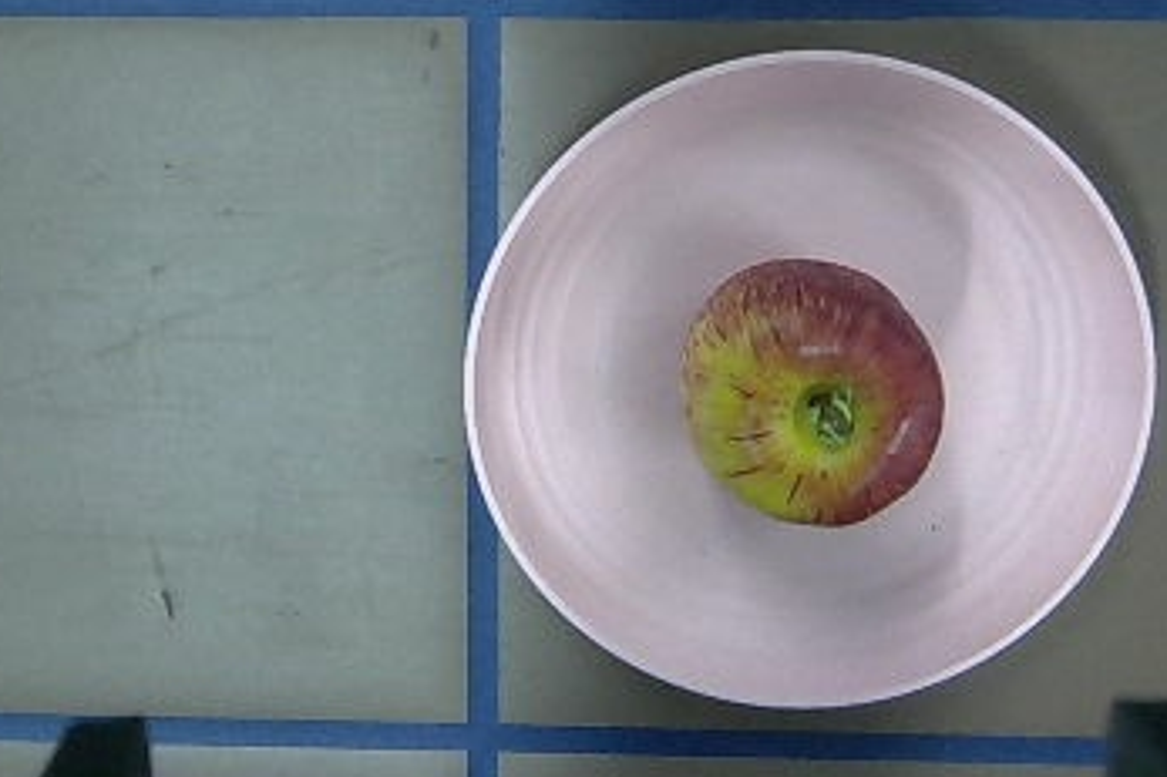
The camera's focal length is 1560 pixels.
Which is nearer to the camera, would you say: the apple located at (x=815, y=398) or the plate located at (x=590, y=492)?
The apple.
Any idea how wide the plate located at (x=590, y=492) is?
About 19.9 cm.
